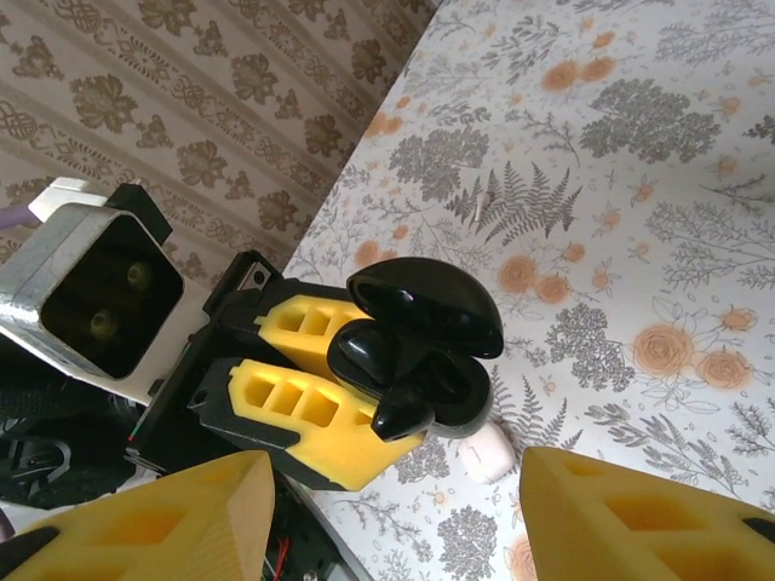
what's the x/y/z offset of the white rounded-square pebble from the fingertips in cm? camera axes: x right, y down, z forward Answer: (7.9, 10.2, 30.5)
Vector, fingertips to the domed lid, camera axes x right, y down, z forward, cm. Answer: (0.8, -3.4, 2.9)
